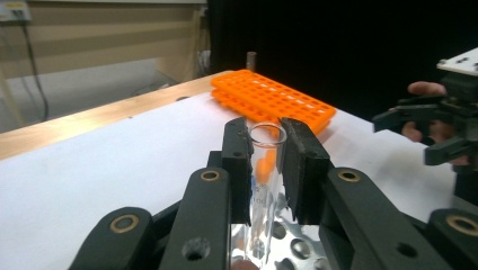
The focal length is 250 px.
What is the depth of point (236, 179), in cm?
8.4
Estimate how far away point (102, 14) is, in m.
1.361
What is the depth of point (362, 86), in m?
1.025
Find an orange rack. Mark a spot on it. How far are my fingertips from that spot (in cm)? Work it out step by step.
Where the fingertips would meet: pixel (260, 139), depth ≈ 11.2 cm
Orange rack: pixel (248, 92), depth ≈ 49.1 cm
Forward = object depth - fingertip depth = 49.1 - 11.2 = 37.9 cm
Right of the fingertips ≈ 1.0 cm
Down from the fingertips ≈ -8.7 cm
Straight-line distance = √(forward² + right² + down²) = √(37.9² + 1.0² + (-8.7)²) = 38.9 cm
